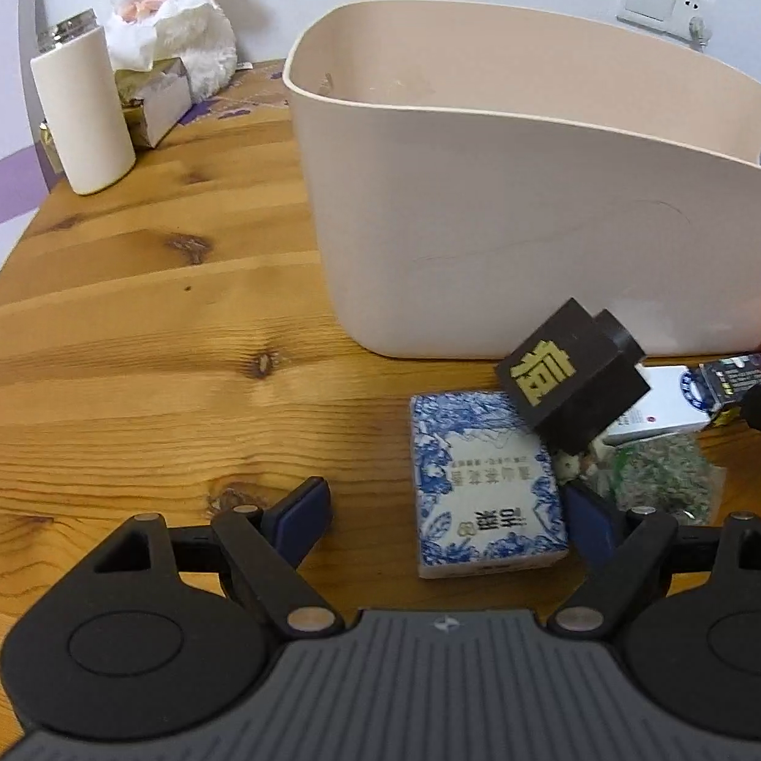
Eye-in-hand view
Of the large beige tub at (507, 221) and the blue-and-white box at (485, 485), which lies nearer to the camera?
The large beige tub is the nearer one.
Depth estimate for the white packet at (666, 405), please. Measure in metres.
Maybe 0.180 m.
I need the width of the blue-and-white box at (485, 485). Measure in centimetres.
Roughly 4.7 cm.
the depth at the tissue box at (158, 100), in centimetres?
About 29.4 cm from the camera.
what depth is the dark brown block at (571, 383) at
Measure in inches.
Roughly 5.6 in.
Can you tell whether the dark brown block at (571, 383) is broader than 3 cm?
yes
